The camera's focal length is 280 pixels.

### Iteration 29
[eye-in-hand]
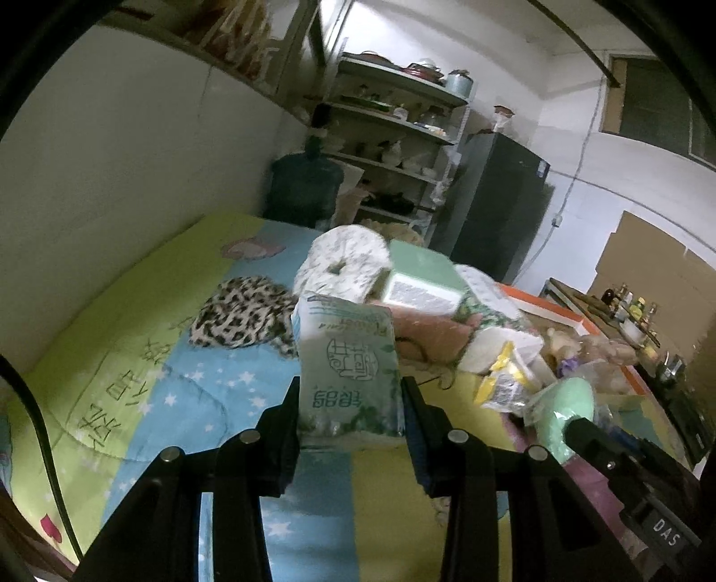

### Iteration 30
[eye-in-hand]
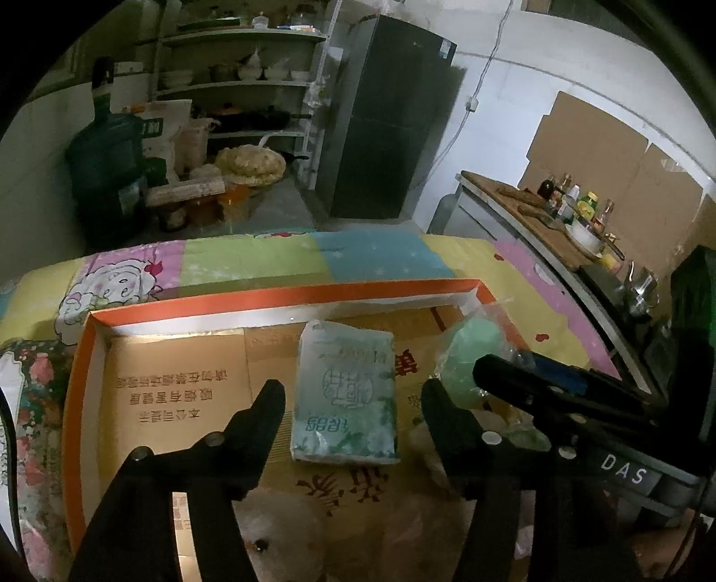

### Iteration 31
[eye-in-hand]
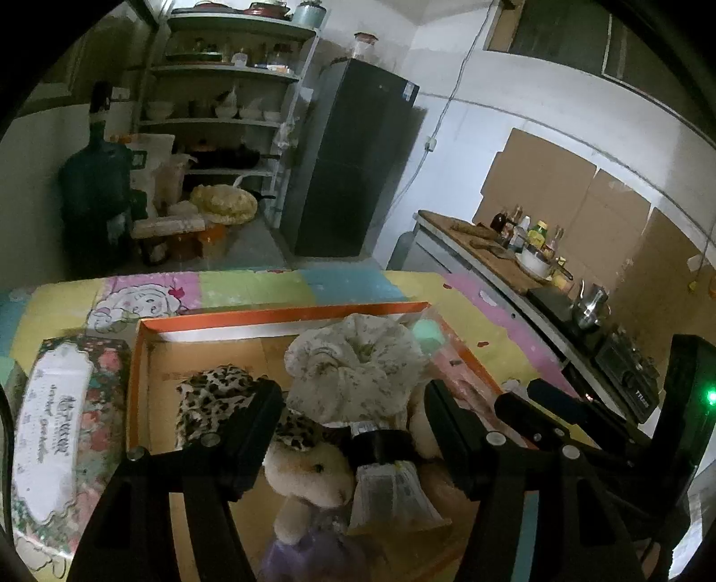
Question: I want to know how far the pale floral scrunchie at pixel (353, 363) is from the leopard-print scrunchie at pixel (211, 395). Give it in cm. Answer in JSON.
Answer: {"estimate_cm": 9.2}

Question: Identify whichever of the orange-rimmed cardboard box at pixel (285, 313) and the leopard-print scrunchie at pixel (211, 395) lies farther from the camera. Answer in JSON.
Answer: {"estimate": "orange-rimmed cardboard box"}

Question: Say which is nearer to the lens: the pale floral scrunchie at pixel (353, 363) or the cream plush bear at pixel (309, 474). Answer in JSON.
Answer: {"estimate": "cream plush bear"}

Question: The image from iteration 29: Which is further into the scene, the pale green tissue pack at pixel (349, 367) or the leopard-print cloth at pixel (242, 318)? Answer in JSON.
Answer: {"estimate": "leopard-print cloth"}

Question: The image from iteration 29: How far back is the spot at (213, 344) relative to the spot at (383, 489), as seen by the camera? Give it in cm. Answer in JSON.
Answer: {"estimate_cm": 4.2}

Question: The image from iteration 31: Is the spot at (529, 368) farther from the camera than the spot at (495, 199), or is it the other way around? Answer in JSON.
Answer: {"estimate": "spot at (495, 199)"}

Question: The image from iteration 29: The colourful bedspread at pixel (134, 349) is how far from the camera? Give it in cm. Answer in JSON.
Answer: {"estimate_cm": 15.3}

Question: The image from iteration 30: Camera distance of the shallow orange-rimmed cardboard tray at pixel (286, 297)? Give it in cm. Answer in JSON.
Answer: {"estimate_cm": 16.8}

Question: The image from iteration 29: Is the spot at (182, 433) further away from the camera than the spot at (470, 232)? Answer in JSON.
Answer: {"estimate": false}

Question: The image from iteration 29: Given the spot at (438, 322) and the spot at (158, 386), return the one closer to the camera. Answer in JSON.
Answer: {"estimate": "spot at (158, 386)"}

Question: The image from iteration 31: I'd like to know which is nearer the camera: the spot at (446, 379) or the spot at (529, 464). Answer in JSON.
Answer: {"estimate": "spot at (529, 464)"}

